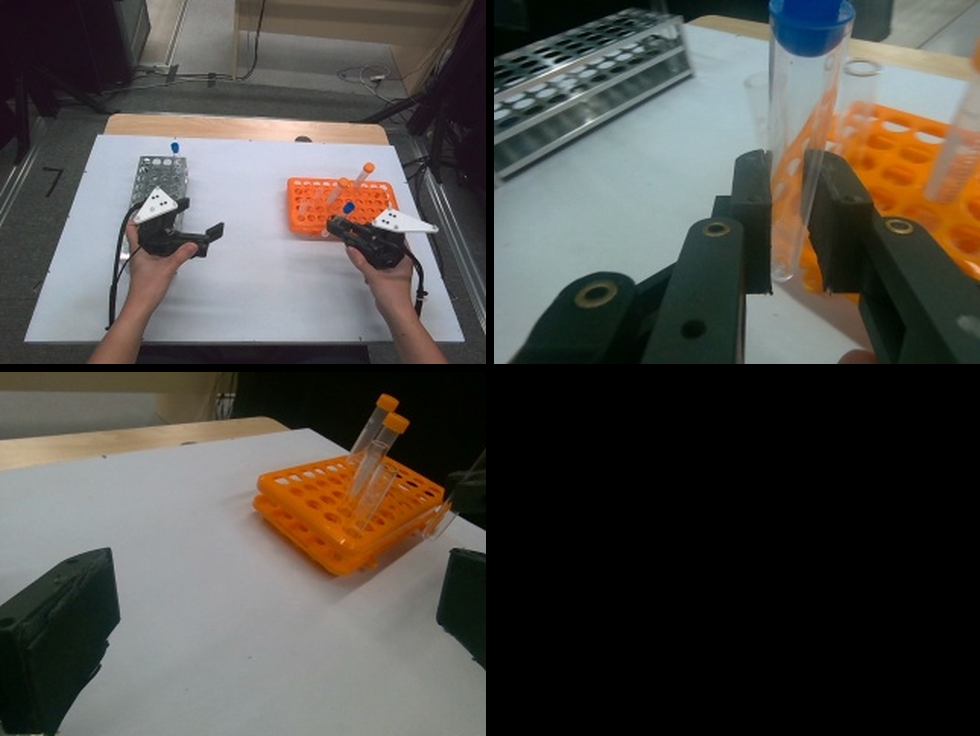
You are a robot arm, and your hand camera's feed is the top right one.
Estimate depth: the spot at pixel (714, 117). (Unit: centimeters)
34.5 centimeters.
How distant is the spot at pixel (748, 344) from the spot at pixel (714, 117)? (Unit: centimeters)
23.1 centimeters.
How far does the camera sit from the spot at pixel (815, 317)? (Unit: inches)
7.0 inches.
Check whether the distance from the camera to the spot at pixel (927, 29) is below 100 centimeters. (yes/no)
No.
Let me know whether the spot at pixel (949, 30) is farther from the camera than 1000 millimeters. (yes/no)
Yes.
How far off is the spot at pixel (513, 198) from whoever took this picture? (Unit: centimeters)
30.3 centimeters.
